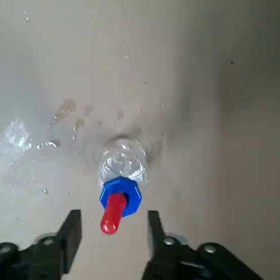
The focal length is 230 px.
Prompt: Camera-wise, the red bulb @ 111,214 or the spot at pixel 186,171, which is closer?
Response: red bulb @ 111,214

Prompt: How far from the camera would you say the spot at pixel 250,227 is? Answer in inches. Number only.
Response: 12.9

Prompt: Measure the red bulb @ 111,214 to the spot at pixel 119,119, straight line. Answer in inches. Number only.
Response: 5.6

